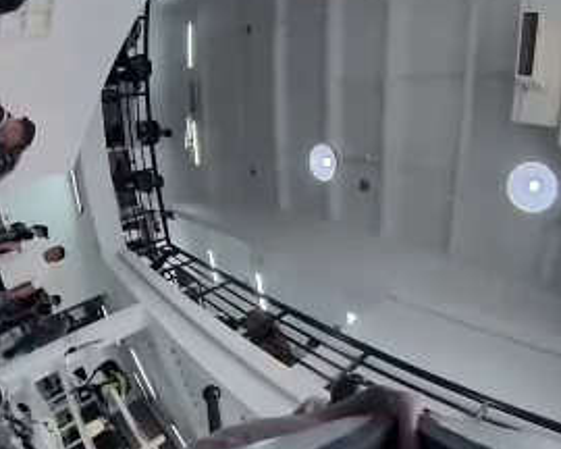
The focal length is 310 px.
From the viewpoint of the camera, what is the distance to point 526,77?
2.011 meters

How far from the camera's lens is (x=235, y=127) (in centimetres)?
768.4

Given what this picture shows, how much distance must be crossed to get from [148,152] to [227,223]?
2258 mm

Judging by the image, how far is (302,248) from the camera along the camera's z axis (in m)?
5.643

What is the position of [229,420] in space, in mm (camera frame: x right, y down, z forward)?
(-753, 2326, 3557)

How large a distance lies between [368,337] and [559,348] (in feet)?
7.186

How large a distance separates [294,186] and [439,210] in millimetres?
3239

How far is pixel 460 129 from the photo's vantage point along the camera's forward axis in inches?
147.16

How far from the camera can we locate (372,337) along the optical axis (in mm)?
3298

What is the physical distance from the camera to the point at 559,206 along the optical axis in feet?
8.763

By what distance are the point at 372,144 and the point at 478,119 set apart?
1834mm

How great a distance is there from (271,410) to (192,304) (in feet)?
6.227

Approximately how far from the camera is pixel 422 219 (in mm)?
4534

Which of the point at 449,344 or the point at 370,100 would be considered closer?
the point at 449,344

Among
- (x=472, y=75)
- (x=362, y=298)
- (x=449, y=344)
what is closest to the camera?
(x=449, y=344)

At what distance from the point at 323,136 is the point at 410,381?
4.532 meters

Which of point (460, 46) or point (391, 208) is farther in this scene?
point (391, 208)

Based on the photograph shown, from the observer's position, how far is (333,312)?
4985 mm

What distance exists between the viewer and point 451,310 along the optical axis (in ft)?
10.911

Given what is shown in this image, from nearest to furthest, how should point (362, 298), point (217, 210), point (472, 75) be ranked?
point (472, 75)
point (362, 298)
point (217, 210)

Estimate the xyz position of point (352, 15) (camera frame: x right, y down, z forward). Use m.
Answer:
(0.939, -3.455, 4.694)

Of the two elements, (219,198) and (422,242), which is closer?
(422,242)

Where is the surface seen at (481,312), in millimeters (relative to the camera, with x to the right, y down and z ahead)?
(2362, 1067, 3140)
